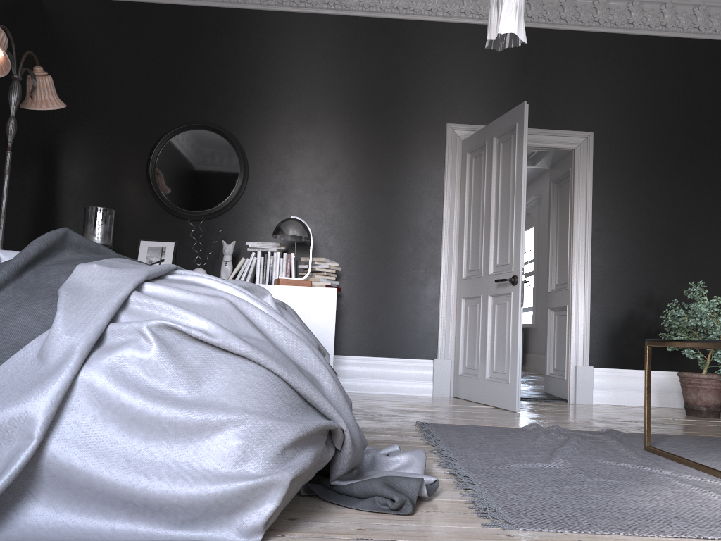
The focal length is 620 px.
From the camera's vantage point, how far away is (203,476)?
1.49 meters

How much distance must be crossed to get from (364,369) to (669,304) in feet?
8.85

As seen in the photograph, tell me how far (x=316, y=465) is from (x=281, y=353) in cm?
35

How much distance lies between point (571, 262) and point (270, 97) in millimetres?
3198

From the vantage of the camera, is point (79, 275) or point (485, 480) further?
point (485, 480)

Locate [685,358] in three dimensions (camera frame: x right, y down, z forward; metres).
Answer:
(2.99, 0.70, 5.75)

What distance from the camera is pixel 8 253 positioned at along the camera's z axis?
220cm

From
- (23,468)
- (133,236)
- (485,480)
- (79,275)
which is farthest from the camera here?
(133,236)

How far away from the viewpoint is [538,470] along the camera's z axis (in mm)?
2514

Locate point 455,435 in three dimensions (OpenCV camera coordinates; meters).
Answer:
(0.51, 0.81, 3.32)

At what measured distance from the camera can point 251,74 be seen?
583 centimetres

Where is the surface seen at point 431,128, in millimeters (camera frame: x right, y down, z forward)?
(670, -1446, 5849)

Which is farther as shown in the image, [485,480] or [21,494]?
[485,480]

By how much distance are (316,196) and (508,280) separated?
1.99 metres

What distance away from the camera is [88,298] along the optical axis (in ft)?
5.60

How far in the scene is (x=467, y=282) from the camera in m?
5.54

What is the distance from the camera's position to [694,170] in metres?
5.91

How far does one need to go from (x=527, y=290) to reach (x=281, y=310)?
36.5 ft

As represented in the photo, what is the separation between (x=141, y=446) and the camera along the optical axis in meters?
1.51

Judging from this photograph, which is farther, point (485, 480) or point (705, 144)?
point (705, 144)

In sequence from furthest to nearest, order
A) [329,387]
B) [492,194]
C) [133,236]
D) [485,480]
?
[133,236] > [492,194] > [485,480] > [329,387]

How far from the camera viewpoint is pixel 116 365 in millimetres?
1558

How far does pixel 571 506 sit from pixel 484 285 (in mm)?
3356
